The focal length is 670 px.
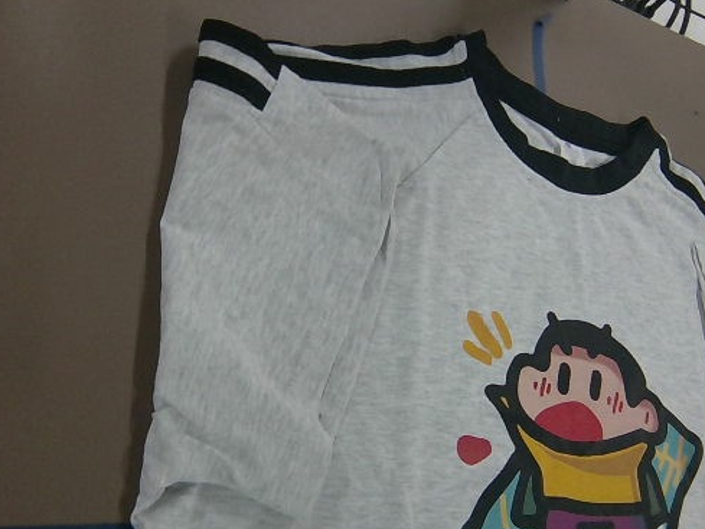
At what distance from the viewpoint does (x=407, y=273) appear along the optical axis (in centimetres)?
37.0

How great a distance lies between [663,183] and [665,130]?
5.6 centimetres

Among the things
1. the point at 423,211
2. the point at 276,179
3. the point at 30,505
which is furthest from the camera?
the point at 423,211

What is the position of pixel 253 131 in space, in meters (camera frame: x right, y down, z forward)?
(-0.051, -0.067, 0.345)

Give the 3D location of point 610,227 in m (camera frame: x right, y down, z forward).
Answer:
(0.181, -0.026, 0.471)

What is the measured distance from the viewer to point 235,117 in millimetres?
342

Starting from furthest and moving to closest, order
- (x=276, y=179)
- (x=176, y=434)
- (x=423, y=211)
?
(x=423, y=211) → (x=276, y=179) → (x=176, y=434)

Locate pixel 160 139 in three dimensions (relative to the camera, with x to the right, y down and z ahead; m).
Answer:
(-0.092, -0.060, 0.324)

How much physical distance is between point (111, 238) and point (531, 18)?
0.350 m

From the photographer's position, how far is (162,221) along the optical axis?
0.307 metres

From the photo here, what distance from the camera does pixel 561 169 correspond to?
45.8 centimetres

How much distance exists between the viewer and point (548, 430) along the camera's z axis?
390 mm

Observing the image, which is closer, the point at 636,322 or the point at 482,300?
the point at 482,300

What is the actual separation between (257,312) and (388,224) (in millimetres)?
96

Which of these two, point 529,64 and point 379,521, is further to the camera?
point 529,64

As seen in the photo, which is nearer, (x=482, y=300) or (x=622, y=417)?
(x=482, y=300)

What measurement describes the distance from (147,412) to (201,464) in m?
0.032

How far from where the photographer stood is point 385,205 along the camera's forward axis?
0.373 m

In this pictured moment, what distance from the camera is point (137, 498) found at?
268 millimetres

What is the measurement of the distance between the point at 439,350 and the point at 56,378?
0.634 ft

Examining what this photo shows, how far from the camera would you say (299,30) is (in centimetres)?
38.6

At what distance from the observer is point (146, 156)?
318 mm

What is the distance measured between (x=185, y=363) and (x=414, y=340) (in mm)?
127
